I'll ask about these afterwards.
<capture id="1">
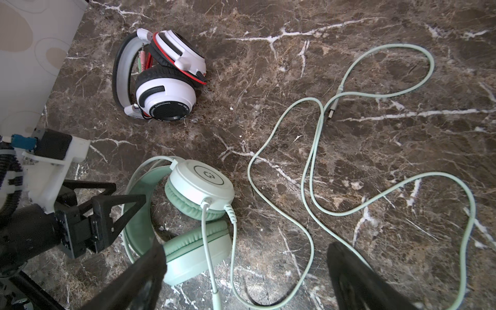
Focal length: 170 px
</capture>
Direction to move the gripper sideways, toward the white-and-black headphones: left.
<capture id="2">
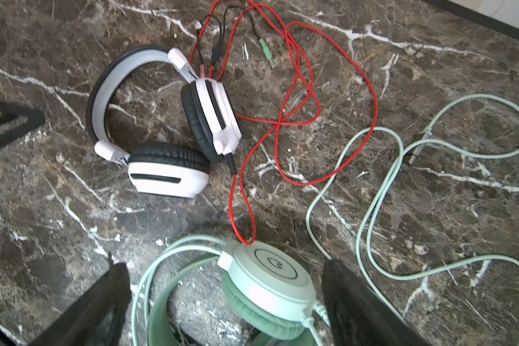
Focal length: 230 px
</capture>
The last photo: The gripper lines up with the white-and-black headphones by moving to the left.
